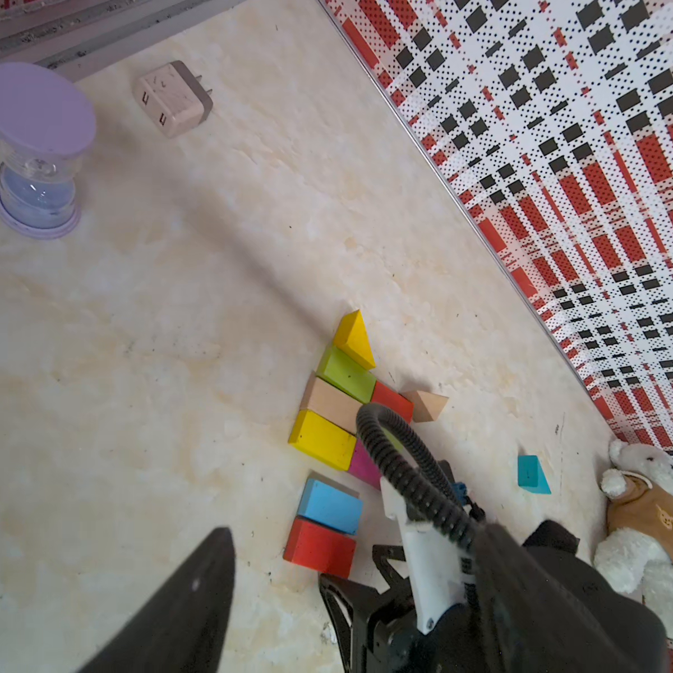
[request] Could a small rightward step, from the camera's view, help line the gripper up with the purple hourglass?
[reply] No.
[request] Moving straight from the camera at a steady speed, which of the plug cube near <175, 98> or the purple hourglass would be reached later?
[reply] The plug cube.
